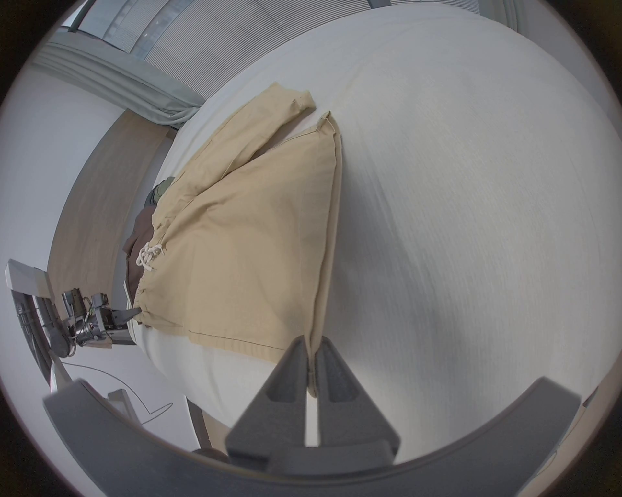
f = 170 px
[request] Report the depth value at point [358, 175]. (in millimetres) A rough figure will do. Say it as you would aloud.
[reply] One hundred thirty-four millimetres.
[request] Report the depth value at point [408, 290]. (in millimetres) A rough figure will do. Say it as you would aloud.
[reply] Ninety-nine millimetres.
[request] Report the depth value at point [430, 123]. (in millimetres) A rough figure will do. Say it as you would aloud.
[reply] One hundred ten millimetres.
[request] Report the depth value at point [326, 128]. (in millimetres) A rough figure will do. Say it as you would aloud.
[reply] One hundred fifty-one millimetres.
[request] Report the depth value at point [333, 171]. (in millimetres) A rough figure will do. Say it as you would aloud.
[reply] One hundred thirty-one millimetres.
[request] Report the depth value at point [410, 224]. (in millimetres) A rough figure will do. Say it as you would aloud.
[reply] One hundred seven millimetres.
[request] Please report the distance between the lens and point [371, 290]. (in millimetres) A rough figure will do. Say it as you would aloud.
[reply] One hundred eleven millimetres.
[request] Determine the distance from point [333, 171] to point [326, 128]. (in millimetres) A rough figure will do. Say it as you would aloud.
[reply] Sixty-four millimetres.
